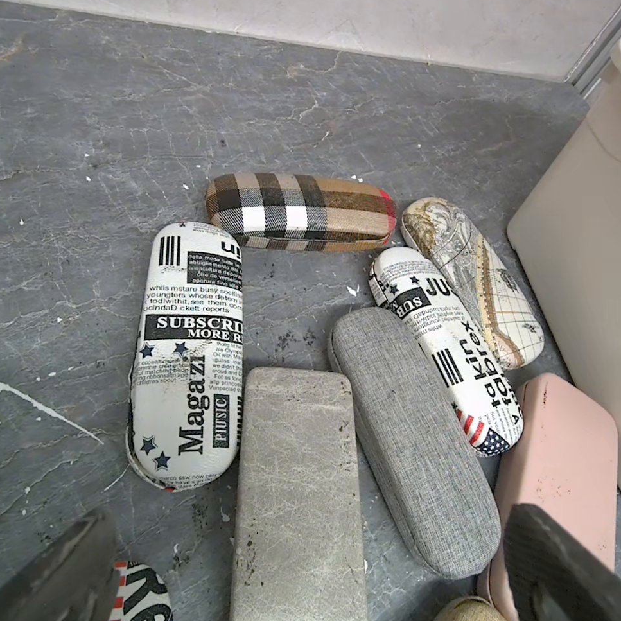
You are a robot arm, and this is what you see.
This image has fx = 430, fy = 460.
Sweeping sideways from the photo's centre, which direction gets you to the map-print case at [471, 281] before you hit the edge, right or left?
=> right
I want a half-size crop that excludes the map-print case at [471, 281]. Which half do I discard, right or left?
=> right
